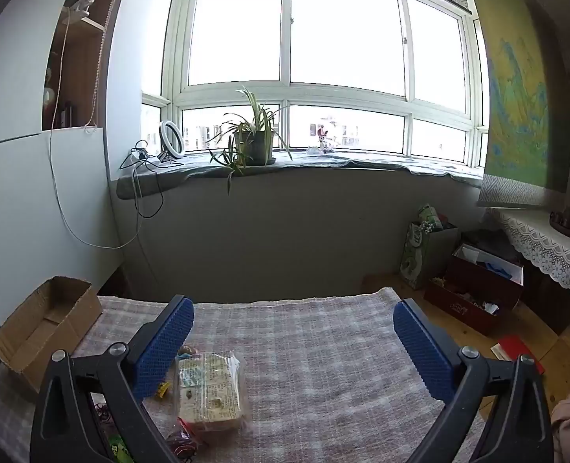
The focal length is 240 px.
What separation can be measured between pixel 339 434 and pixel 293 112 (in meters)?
1.563

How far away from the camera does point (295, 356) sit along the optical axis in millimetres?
319

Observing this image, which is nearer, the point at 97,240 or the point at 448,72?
the point at 97,240

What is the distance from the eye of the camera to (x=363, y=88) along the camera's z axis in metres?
1.376

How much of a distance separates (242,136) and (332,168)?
30.4 cm

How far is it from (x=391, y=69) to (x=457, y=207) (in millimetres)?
1166

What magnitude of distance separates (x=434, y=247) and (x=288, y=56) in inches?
53.91

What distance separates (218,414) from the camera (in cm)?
19.7

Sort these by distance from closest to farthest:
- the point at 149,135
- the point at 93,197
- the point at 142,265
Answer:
1. the point at 93,197
2. the point at 142,265
3. the point at 149,135

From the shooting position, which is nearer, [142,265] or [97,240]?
[97,240]

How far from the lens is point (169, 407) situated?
0.221 metres

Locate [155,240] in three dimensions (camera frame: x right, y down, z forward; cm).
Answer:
(-46.2, 3.1, 77.7)

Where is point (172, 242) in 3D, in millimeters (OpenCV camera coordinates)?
(-395, 38, 785)

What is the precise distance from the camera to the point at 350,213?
0.820 m

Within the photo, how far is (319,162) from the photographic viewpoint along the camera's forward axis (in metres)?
0.795

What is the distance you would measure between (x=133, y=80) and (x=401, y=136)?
170.0 cm

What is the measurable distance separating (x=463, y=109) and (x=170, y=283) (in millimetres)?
2384

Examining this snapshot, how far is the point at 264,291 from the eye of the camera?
0.892m

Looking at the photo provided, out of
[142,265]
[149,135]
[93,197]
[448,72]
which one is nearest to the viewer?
[93,197]

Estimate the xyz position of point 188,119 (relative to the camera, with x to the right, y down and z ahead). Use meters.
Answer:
(-0.630, -0.721, 1.357)

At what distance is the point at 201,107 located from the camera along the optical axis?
130.9 cm

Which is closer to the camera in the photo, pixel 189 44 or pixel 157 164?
pixel 157 164

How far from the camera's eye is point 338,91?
135.0cm
